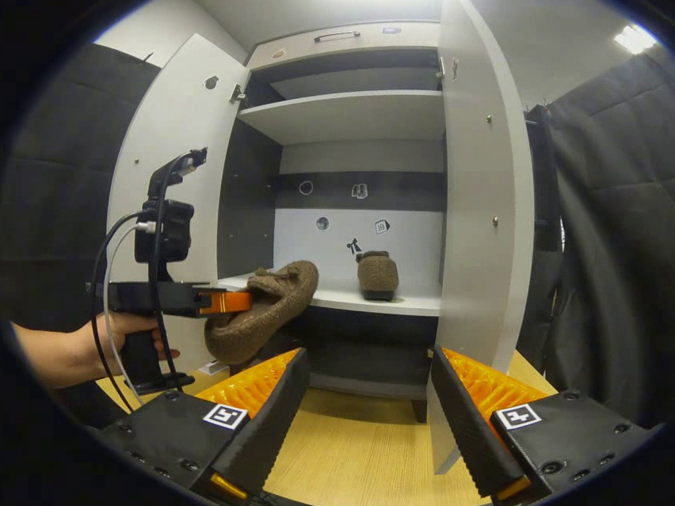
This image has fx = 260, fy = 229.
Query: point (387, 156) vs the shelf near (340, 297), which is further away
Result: Point (387, 156) is the farther one.
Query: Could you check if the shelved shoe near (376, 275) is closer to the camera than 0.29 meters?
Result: no
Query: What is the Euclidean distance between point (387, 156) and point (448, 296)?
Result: 0.504 meters or so.
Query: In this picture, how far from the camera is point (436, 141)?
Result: I'd estimate 0.611 meters.
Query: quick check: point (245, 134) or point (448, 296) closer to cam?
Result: It looks like point (448, 296) is nearer.
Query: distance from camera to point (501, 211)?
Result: 0.146 meters from the camera.
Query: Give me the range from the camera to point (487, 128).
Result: Looks like 0.160 meters.
